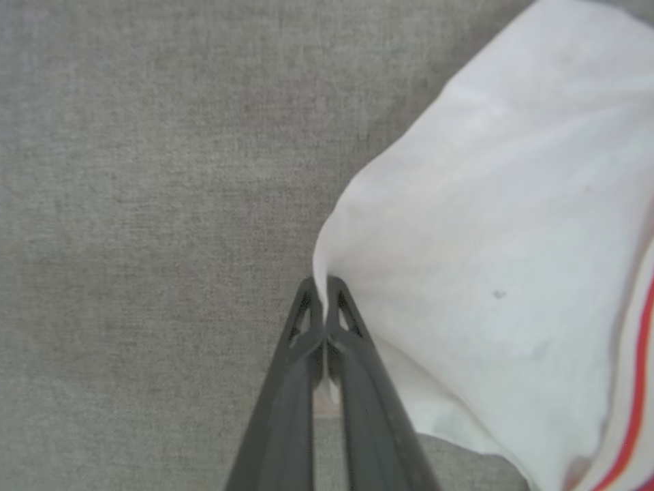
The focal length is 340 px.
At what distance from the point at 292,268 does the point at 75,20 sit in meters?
0.132

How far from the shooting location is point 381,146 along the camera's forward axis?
10.9 cm

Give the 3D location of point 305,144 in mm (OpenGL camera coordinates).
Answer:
(-7, 33, -112)

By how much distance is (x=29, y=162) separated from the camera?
131mm

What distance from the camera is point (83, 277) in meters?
0.128

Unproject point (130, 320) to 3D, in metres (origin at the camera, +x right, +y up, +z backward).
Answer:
(-0.073, -0.028, -0.125)

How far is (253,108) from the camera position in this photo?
115 millimetres

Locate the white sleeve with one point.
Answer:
(505,204)

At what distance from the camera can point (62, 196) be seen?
12.8 cm

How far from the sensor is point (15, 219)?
133mm

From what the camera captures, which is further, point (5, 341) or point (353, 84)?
point (5, 341)

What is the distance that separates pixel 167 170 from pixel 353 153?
2.64 inches

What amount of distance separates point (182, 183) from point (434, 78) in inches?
3.64

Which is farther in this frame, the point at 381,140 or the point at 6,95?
the point at 6,95

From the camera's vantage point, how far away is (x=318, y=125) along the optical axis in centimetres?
11.1

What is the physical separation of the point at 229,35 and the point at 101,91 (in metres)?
0.055

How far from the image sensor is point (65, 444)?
13.7cm

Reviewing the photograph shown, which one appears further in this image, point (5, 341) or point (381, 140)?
point (5, 341)
